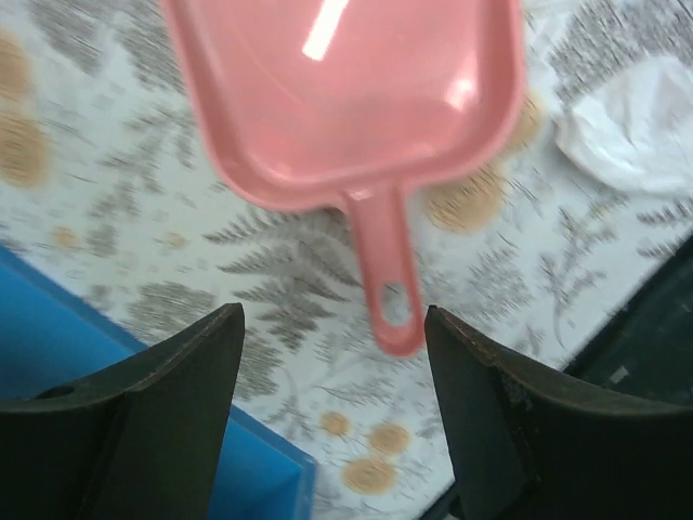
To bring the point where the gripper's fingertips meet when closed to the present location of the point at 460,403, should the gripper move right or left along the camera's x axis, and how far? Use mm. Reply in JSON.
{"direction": "right", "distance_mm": 33}

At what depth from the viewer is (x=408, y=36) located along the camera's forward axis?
0.620 feet

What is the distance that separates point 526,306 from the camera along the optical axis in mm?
242

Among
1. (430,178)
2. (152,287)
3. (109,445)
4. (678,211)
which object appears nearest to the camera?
(109,445)

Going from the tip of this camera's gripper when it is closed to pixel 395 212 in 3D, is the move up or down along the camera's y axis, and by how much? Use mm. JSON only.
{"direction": "up", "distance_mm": 41}

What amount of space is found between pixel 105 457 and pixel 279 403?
0.757 ft

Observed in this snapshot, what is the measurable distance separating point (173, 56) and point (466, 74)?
5.40 inches

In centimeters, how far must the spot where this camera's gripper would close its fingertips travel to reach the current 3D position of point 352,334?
11.2

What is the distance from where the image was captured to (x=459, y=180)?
21.4 cm

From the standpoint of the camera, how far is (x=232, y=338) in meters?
0.137

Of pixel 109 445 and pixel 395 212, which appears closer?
pixel 109 445

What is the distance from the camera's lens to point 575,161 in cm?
20.3

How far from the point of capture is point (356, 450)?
0.299 m

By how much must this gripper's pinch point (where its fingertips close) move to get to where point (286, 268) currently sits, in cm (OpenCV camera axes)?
(-2.8, -1.6, 9.3)

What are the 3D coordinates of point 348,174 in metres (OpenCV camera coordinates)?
(0.005, -0.045, 0.215)

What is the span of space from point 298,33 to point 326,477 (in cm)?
29.0

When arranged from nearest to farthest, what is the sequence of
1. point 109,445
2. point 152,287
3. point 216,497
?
point 109,445 → point 152,287 → point 216,497

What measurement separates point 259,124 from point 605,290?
0.681 feet

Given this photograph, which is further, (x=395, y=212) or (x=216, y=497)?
(x=216, y=497)

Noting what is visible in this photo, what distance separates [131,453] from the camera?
0.072 metres

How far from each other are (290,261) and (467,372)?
6.00 inches

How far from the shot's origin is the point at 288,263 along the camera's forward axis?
0.790 ft

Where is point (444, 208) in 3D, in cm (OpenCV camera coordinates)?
(5.5, -2.9, 22.1)

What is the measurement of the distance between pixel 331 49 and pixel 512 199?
0.116 m

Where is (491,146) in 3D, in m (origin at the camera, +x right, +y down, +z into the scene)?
(0.069, -0.053, 0.190)

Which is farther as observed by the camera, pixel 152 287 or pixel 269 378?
pixel 269 378

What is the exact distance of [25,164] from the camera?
226 millimetres
